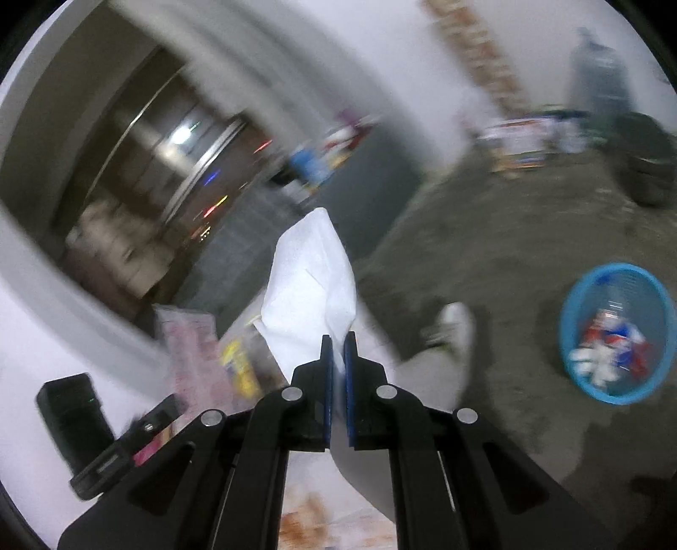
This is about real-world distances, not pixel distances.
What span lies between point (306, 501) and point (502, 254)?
2.767 ft

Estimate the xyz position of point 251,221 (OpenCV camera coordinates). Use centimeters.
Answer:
(-81.0, -56.3, 238.6)

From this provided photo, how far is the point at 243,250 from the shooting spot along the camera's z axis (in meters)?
2.462

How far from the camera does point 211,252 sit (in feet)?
7.753

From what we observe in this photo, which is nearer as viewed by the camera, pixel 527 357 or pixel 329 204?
pixel 527 357

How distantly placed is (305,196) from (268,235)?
1447 mm

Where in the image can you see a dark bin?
(647,165)

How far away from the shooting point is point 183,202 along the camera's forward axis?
6.859ft

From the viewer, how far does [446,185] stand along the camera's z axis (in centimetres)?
112.7

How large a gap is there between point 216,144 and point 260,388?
2394 mm

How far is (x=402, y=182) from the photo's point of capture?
120.8cm

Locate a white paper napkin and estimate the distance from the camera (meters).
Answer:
(310, 284), 0.154 meters

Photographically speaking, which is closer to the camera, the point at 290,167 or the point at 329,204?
the point at 329,204

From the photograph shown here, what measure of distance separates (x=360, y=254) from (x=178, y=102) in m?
2.327

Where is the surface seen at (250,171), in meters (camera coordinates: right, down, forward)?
(-0.794, -1.005, 2.194)

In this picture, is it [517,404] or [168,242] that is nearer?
[517,404]

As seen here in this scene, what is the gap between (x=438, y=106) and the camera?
1.011 metres

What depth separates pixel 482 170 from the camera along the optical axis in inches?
38.78

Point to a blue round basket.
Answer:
(618, 334)

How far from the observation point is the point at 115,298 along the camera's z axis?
1.539 m
